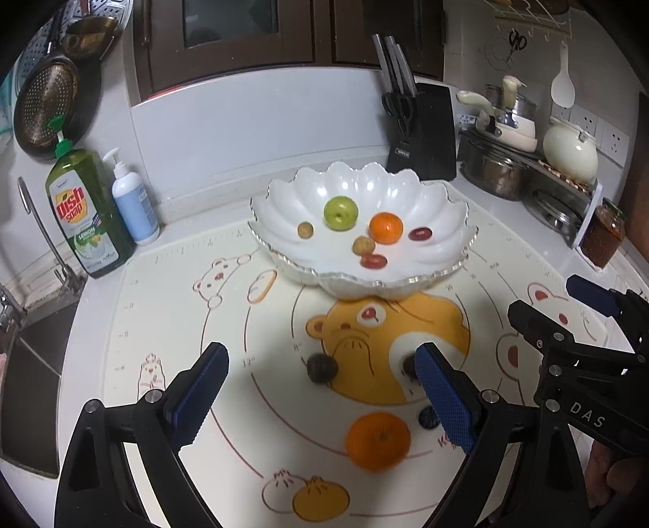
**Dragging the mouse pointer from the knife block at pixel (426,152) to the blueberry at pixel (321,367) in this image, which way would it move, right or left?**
left

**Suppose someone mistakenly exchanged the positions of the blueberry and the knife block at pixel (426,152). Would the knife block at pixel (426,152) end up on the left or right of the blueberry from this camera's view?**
left

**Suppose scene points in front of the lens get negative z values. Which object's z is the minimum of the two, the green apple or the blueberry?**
the green apple

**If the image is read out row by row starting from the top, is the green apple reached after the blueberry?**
no

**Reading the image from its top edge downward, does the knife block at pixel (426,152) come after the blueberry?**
no

